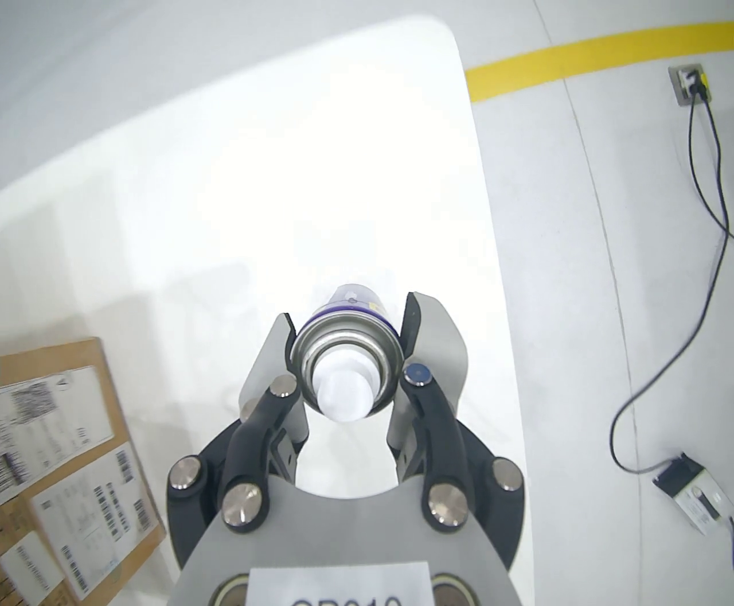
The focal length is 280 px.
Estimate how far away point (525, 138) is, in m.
0.731
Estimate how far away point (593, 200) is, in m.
0.718
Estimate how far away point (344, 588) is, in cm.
4.4
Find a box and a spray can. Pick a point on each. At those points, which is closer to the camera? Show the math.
Box: pixel (80, 520), depth ≈ 20.1 cm
Spray can: pixel (347, 352), depth ≈ 8.9 cm
Depths: 8.9 < 20.1
Closer: spray can
